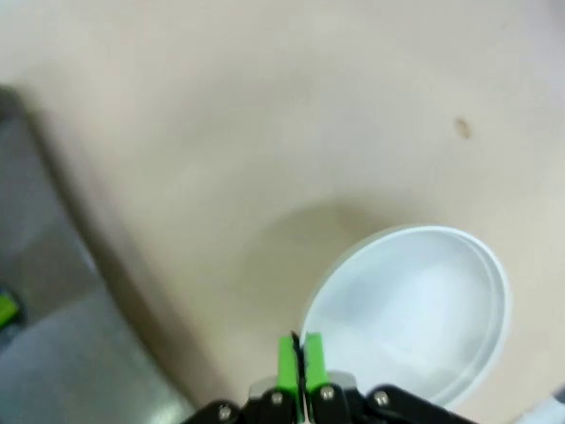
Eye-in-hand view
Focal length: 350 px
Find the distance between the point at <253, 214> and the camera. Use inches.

8.5 in.

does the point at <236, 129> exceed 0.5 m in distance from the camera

No.

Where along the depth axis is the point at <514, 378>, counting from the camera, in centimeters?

33.6 cm.

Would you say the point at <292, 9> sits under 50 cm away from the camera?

Yes.

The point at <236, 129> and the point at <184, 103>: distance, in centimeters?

3.5 cm.

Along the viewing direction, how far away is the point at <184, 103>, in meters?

0.194 m.

